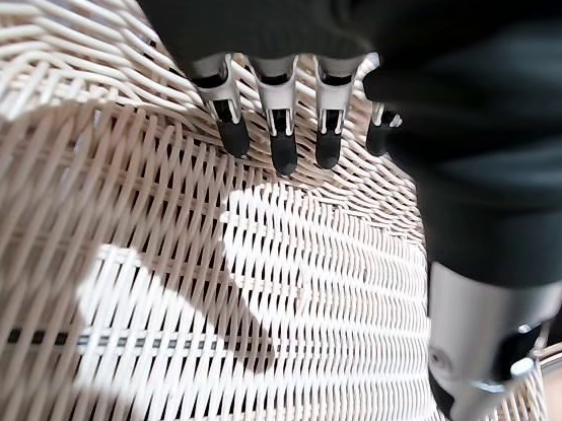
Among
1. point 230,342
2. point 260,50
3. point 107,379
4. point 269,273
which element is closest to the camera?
point 260,50

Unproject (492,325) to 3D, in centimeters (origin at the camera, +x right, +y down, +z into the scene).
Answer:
(4.4, 2.4, 6.3)

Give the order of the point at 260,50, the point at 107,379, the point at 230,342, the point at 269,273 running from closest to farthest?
the point at 260,50 → the point at 107,379 → the point at 230,342 → the point at 269,273

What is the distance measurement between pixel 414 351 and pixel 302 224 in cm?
12.8

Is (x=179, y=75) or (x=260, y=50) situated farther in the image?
(x=179, y=75)

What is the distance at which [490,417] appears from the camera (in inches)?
7.73

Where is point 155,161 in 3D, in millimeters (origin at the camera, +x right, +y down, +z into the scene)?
(-53, -20, 138)

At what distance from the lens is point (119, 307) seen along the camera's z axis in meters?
0.11

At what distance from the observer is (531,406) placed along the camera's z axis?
190mm

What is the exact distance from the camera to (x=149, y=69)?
135mm

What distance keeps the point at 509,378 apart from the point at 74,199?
140 mm

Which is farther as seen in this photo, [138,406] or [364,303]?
[364,303]

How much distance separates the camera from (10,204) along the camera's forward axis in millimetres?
102

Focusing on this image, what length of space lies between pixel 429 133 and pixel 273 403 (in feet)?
0.45

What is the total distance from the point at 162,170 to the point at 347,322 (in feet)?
0.43

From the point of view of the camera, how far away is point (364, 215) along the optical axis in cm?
22.0

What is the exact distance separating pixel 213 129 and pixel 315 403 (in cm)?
14.6

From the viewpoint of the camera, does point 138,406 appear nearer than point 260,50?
No

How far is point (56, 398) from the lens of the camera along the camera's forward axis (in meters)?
0.10

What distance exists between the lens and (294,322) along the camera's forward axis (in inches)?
6.30

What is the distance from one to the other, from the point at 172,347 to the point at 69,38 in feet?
0.39

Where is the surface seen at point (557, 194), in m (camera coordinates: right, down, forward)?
(0.043, -0.002, 0.048)

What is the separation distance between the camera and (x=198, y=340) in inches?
4.95
